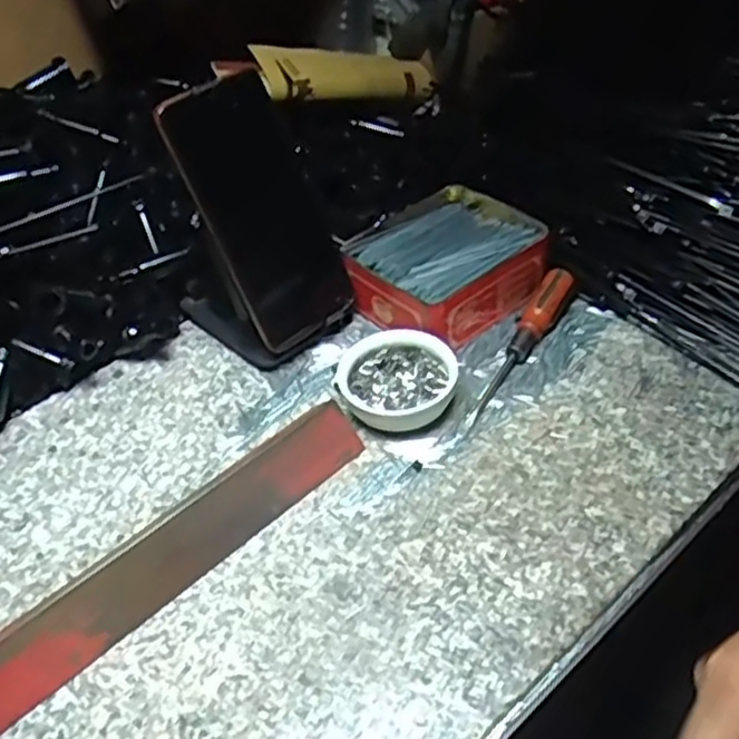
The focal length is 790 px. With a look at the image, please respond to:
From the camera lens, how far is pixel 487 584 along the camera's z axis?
399 millimetres

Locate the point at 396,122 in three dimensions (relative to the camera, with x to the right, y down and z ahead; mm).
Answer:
(26, -241, 766)

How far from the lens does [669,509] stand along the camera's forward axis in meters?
0.423

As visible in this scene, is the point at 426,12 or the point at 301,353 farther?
the point at 426,12

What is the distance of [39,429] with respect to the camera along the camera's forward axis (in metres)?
0.514

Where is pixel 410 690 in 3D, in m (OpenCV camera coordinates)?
(0.019, 0.148, 0.361)

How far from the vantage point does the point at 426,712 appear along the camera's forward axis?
1.162 ft

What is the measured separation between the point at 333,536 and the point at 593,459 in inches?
6.14

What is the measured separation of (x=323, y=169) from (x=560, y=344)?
23.6cm

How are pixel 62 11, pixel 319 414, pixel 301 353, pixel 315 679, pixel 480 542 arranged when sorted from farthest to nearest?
pixel 62 11, pixel 301 353, pixel 319 414, pixel 480 542, pixel 315 679

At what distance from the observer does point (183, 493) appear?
0.463 meters

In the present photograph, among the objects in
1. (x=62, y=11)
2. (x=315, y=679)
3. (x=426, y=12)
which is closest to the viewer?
(x=315, y=679)

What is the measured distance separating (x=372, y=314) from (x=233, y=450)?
0.470ft

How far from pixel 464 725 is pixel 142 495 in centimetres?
22.6

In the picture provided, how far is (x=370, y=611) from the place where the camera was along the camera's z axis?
0.394 m

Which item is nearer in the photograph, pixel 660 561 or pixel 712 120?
pixel 660 561

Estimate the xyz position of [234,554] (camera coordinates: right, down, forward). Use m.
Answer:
(-0.073, 0.100, 0.426)

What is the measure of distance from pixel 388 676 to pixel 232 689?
74 mm

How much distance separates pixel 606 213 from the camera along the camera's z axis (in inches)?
22.57

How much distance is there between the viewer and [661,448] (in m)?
0.456

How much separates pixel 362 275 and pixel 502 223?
11.9cm

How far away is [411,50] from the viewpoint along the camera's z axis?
0.805 metres

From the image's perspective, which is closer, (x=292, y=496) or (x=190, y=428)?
(x=292, y=496)
